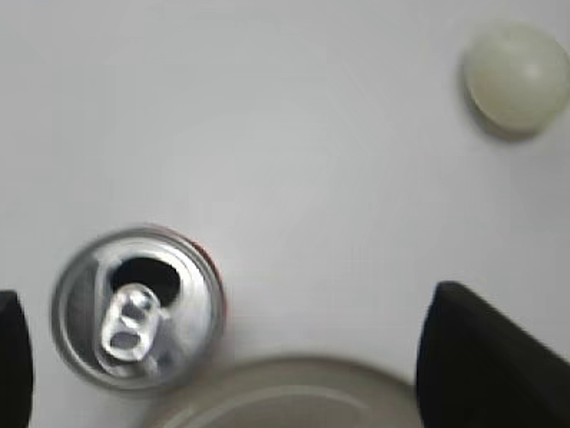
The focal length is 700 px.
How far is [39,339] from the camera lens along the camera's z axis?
1.132 feet

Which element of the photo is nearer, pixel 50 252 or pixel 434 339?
pixel 434 339

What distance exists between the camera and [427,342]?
0.122 m

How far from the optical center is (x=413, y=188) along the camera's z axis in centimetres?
36.9

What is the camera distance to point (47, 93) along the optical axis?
0.365 meters

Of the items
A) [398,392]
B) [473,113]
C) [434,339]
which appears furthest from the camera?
[473,113]

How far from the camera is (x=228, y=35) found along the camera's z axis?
14.71 inches

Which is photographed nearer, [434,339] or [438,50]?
[434,339]

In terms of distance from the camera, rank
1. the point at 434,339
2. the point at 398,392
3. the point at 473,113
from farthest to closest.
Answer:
1. the point at 473,113
2. the point at 398,392
3. the point at 434,339

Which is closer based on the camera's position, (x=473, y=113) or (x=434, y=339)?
(x=434, y=339)

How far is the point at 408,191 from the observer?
1.209ft

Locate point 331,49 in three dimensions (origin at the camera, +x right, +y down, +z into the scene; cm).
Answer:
(2.5, -8.8, 37.6)

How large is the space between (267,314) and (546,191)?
156 millimetres

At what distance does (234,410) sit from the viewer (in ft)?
1.059

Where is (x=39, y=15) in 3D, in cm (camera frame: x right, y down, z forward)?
(-13.2, -10.7, 37.0)

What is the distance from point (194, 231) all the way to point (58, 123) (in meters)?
0.092

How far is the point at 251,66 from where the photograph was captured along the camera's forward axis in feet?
1.222

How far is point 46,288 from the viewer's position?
1.152 ft

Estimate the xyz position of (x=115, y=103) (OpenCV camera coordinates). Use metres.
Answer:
(-0.090, -0.058, 0.366)

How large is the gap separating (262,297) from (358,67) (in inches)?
5.17

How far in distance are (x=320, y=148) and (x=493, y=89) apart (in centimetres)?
8.9

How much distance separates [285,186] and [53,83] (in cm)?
13.5

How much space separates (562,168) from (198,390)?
21.5cm
